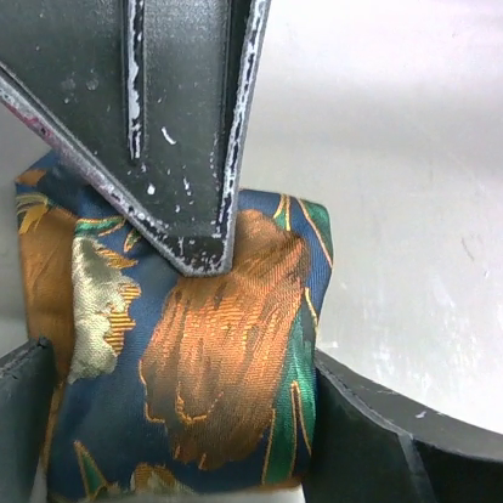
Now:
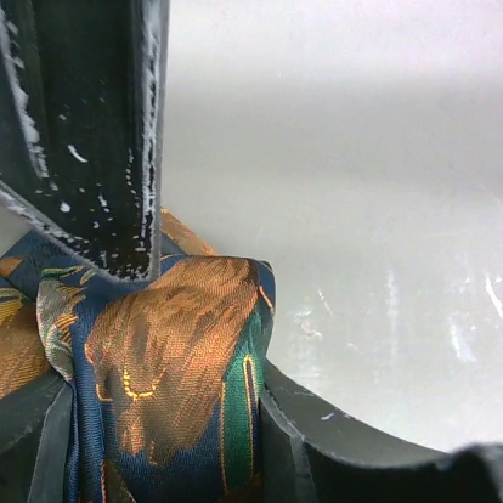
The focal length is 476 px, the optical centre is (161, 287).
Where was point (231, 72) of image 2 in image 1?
hidden
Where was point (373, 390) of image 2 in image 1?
[363, 326]
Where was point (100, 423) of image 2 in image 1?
moved
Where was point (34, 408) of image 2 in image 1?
on the gripper
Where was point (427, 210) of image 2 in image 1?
[408, 174]
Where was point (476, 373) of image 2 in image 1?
[455, 316]
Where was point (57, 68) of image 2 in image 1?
moved
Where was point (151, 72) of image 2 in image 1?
moved
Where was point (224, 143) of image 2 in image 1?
hidden
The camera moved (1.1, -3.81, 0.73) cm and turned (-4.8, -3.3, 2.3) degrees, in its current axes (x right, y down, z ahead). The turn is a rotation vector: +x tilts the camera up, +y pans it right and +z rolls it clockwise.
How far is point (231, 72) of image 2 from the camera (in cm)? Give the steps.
Match in image 1: hidden, so can't triangulate
Estimated depth ~ 18.7 cm
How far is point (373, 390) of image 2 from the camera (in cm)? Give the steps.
Match in image 1: (363, 326)
Lens distortion: small
With the camera's turn undone = (363, 326) rotated by (4.8, 3.3, -2.3) degrees = (396, 278)
Shift in y = 278 - 390 = -112 px
Pixels from centre = 278 - 287 = -9 px
Depth = (focal length * move down - pixels from centre * move ahead) / shift = (476 * (-3.81) - (-9) * 0.73) / (-112) = (-1813.56 - (-6.57)) / (-112) = -1806.99 / (-112) = 16.1 cm
